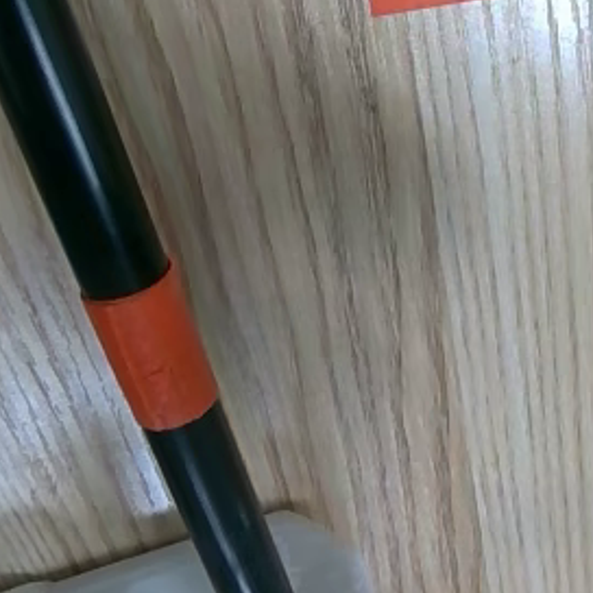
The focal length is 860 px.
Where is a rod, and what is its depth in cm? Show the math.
Location: (77, 223)
Opposite edges: (72, 268), (157, 234)
Size in pixels = sqrt((157 - 72)**2 + (268 - 234)**2) = 92 px
Actual size ~ 1.1 cm
Depth = focal length * actual size / size in pixels = 860 * 1.1 / 92 = 10.3 cm
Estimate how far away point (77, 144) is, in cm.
10.0
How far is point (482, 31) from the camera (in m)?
0.131
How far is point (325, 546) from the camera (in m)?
0.163
